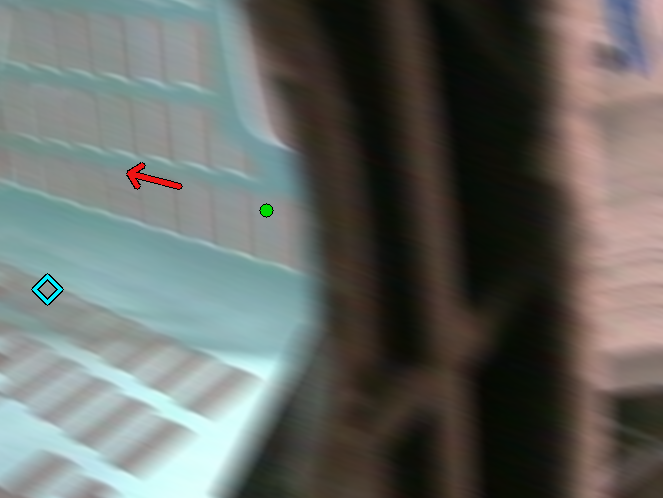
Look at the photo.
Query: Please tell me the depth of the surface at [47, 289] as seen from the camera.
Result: 13.0 in.
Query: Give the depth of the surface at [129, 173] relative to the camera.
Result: 13.1 in.
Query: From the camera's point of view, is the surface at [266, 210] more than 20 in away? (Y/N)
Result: N.
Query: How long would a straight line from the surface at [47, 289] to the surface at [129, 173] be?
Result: 2.0 in.
